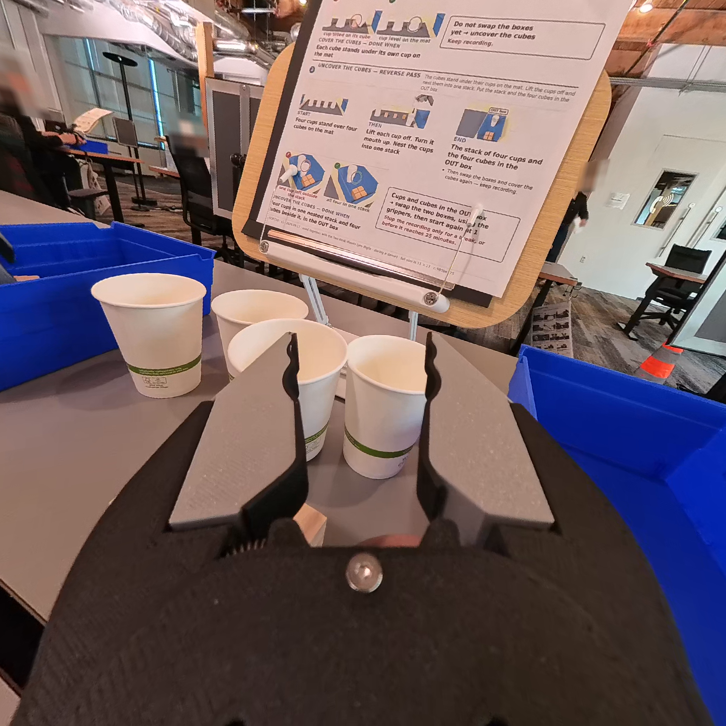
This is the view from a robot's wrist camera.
Question: So how far away from us is pixel <423, 20> in this picture? Use inches. Roughly is fine.
Answer: 11 inches

Question: Under 80 inches from the camera, pixel <110, 4>?
Answer: No

Question: Is pixel <124, 219> in front of pixel <703, 571>, as seen from the camera?
Answer: No

Question: What distance separates pixel <423, 259> from the camera? Use inches. Roughly is fine.
Answer: 11 inches

Question: depth of pixel <647, 91> relative to pixel <399, 30>, how much more
Use inches. Roughly is fine.
Answer: 169 inches

Question: Now find how far pixel <124, 219> is from pixel <110, 4>. Use inches. Roughly is fine.
Answer: 141 inches

